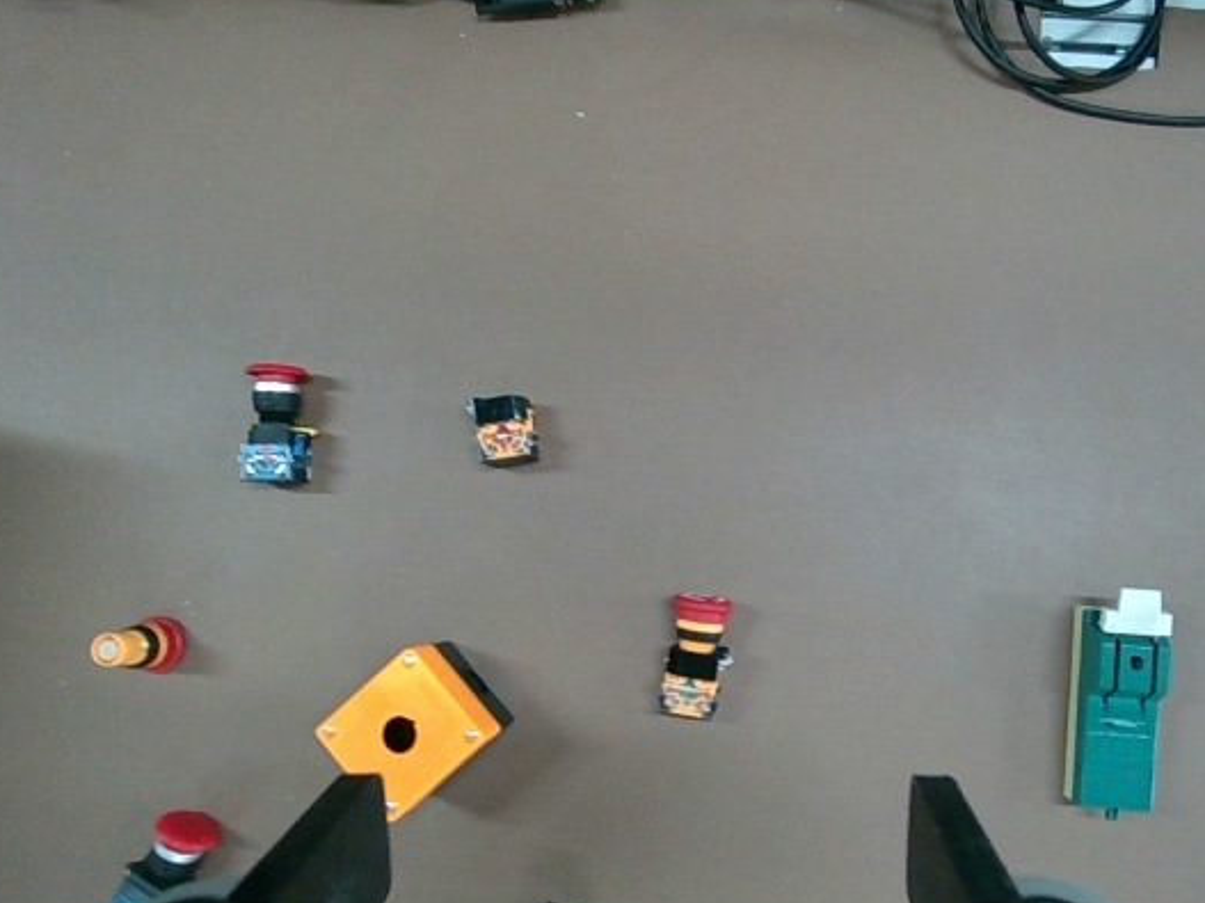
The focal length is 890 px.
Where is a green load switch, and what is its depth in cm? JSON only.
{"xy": [1119, 645], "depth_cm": 51.7}
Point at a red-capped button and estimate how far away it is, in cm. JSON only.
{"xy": [190, 833], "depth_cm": 56.7}
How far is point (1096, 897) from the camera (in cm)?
54.6
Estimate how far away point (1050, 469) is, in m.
0.572
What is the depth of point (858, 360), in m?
0.586
